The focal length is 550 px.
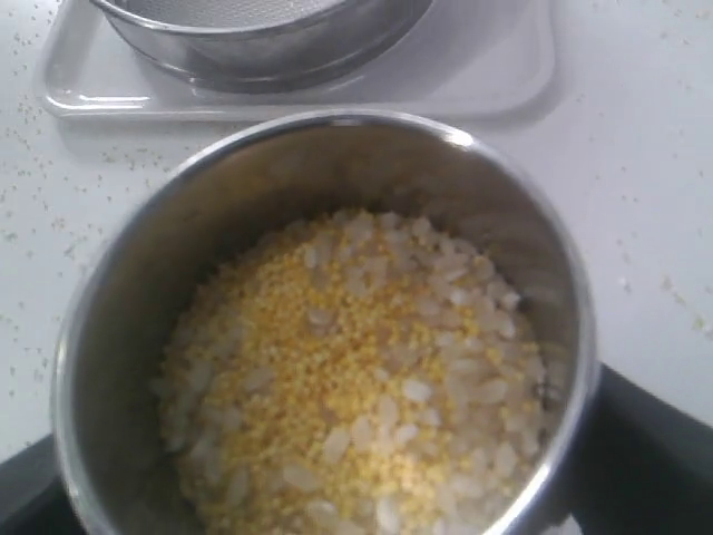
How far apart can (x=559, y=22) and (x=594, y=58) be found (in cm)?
2.9

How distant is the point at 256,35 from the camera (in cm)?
24.1

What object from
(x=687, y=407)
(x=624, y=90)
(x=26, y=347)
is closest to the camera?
(x=687, y=407)

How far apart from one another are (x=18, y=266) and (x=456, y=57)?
23.4 centimetres

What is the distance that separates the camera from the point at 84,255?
0.821 ft

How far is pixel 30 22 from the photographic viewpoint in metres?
0.325

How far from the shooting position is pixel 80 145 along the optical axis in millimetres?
280

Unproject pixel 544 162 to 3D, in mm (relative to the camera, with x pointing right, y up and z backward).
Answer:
(87, 38, -254)

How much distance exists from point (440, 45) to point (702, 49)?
13.0 cm

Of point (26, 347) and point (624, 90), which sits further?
point (624, 90)

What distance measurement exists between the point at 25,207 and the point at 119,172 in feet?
0.152

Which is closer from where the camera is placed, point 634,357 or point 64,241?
point 634,357

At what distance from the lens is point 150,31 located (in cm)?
26.2

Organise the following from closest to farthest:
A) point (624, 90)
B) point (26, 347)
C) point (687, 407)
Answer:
point (687, 407), point (26, 347), point (624, 90)

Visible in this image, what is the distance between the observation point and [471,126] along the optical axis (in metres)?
0.265

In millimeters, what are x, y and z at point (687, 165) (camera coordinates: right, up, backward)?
(149, 36, -248)

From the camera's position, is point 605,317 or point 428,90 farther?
point 428,90

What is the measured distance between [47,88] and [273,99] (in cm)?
12.6

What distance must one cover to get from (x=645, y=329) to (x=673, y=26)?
17.0 cm

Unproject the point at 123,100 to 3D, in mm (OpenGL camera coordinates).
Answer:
(-122, 76, -290)

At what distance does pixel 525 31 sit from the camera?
0.953ft

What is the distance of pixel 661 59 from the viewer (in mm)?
277

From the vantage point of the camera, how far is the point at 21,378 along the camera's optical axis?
226 millimetres
